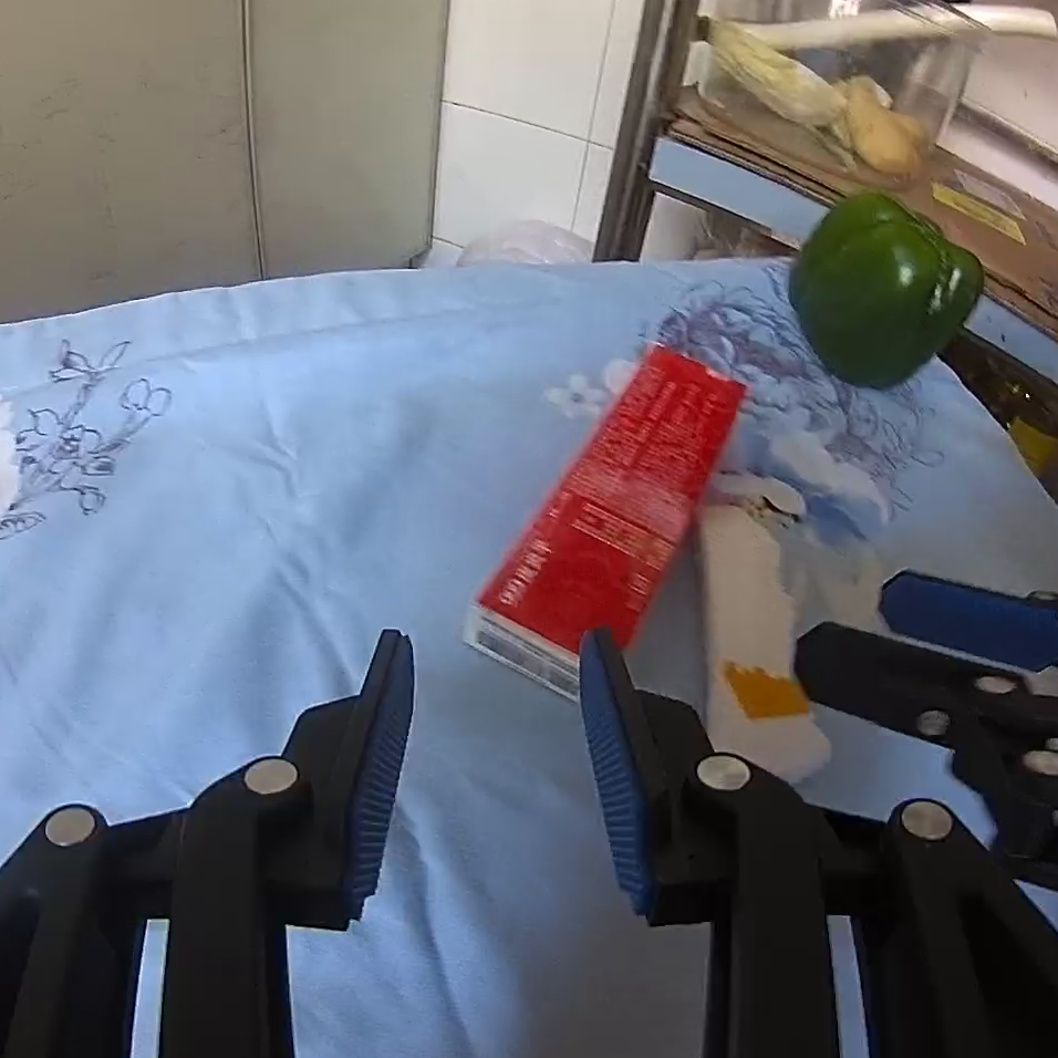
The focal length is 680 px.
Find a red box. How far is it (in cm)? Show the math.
Pixel: (601, 543)
Edge pixels: (559, 482), (671, 559)
Span in the image = √((671 − 559)² + (559 − 482)²) = 136 px
Actual span ≈ 3.9 cm
Distance from the camera = focal length × actual span / span in the image = 680 × 3.9 / 136 = 19.5 cm
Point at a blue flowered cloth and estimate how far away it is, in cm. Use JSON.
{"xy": [133, 532], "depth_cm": 19.3}
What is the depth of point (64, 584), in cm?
17.7
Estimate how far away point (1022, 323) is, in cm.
35.2
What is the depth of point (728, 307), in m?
0.302
